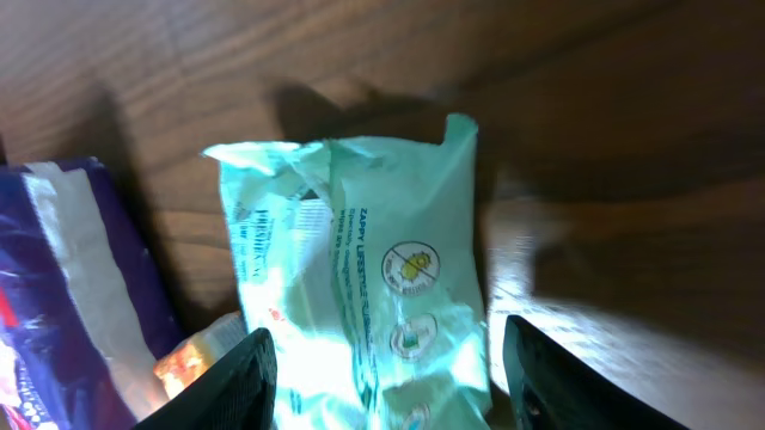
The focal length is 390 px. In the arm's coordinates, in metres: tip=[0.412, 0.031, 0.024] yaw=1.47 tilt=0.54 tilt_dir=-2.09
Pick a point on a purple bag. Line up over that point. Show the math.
Purple bag: at (91, 329)
Going straight down, the gripper lands at: (378, 355)
Gap right in the image: about -0.137 m
Gap up in the image: about -0.029 m, after correcting for the viewing angle (in raw pixels, the point is above the landing spot)
Image right, in the arm's axes = (cos(yaw), sin(yaw)) = (cos(1.47), sin(1.47)) = (0.101, 0.995)
Image up, in the arm's axes = (-sin(yaw), cos(yaw)) = (-0.995, 0.101)
Move = gap right * image right + gap up * image up = -0.137 * (0.101, 0.995) + (-0.029) * (-0.995, 0.101) = (0.015, -0.139) m
Goal = tip + move = (0.412, 0.031) + (0.015, -0.139) = (0.427, -0.108) m
Length of the move = sqrt(0.015^2 + (-0.139)^2) = 0.140 m
Already lined up (within 0.02 m)? 0.140 >= 0.02, so no
